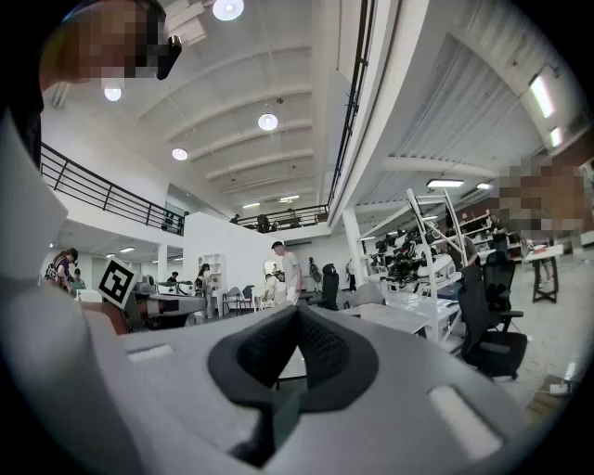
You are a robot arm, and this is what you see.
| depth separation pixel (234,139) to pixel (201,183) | 4ft |
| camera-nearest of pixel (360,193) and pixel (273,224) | Pixel (360,193) |
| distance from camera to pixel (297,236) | 19ft |
